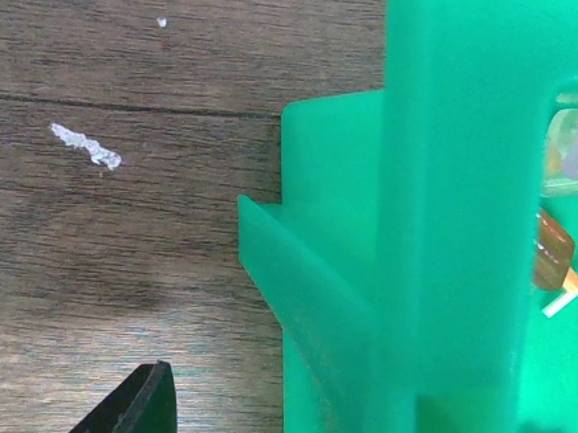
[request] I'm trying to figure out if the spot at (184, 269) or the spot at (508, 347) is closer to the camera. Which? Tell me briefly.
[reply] The spot at (508, 347).
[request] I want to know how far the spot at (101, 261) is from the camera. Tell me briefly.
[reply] 0.107 meters from the camera.
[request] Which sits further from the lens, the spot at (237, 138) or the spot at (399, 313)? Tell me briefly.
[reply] Farther: the spot at (237, 138)
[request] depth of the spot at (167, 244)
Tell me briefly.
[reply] Depth: 0.110 meters.
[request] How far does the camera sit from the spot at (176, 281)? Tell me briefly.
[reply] Somewhere near 0.112 meters.
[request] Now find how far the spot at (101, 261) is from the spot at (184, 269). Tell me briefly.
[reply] Approximately 0.017 meters.
